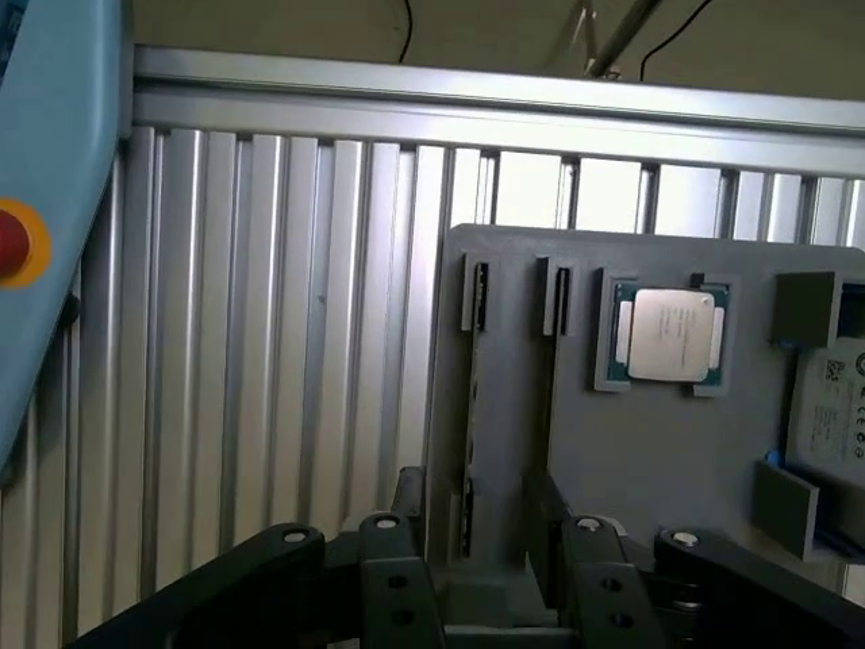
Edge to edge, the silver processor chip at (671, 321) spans 3.7 cm.
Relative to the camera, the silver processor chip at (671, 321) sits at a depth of 24.4 cm.
